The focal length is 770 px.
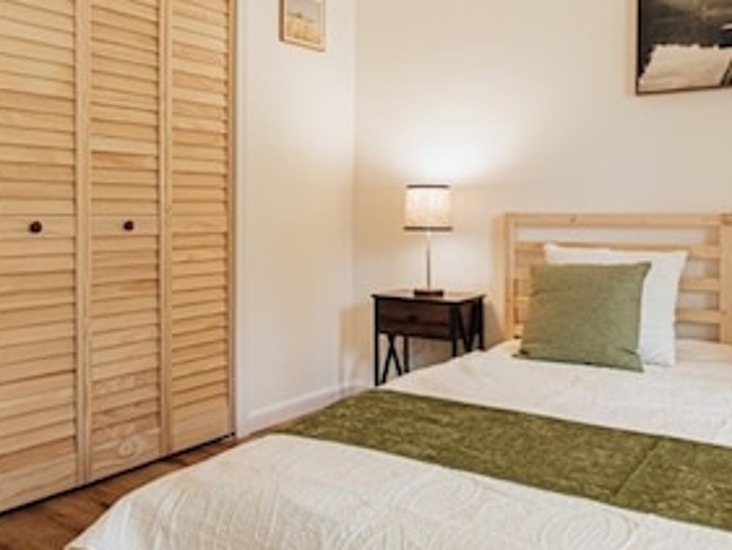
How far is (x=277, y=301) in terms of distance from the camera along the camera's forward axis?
3696 millimetres

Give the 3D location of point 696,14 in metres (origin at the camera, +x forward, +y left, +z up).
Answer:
(3.26, -1.30, 1.06)

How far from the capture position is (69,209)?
265 centimetres

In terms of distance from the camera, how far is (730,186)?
129 inches

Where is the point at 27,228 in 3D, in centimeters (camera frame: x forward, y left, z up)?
(250, 117, 16)

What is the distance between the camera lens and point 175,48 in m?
3.06

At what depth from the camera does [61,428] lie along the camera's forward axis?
105 inches

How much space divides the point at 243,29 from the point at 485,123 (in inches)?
49.3

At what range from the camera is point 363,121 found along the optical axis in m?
4.16

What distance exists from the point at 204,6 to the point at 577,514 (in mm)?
2543

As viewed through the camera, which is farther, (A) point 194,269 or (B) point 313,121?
(B) point 313,121

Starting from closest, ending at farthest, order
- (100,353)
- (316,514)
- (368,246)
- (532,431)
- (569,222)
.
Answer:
(316,514) < (532,431) < (100,353) < (569,222) < (368,246)

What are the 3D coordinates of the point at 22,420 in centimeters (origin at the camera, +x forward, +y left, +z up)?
(252, 119, -50)

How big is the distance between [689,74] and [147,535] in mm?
2766

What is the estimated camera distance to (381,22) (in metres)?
4.05

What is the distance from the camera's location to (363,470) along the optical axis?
1.74 m

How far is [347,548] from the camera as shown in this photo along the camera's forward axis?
4.86 ft

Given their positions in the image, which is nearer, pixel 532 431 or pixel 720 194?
pixel 532 431

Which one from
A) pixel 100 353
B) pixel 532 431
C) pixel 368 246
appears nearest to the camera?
pixel 532 431

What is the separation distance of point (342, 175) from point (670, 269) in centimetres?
168

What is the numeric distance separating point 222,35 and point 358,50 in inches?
40.7

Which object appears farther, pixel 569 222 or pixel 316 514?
pixel 569 222

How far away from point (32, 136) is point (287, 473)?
1539 mm
